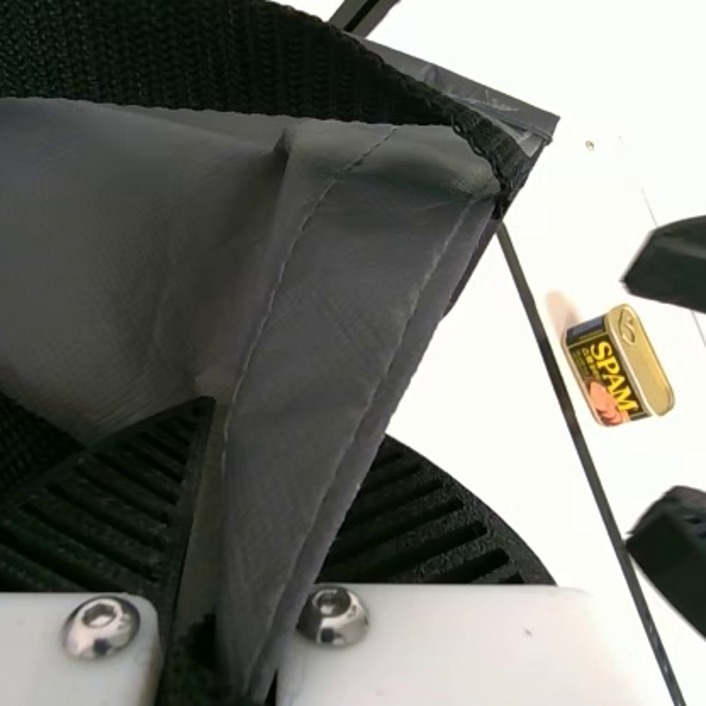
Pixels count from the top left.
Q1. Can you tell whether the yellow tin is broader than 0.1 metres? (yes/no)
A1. No

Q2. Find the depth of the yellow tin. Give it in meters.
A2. Approximately 0.549 metres

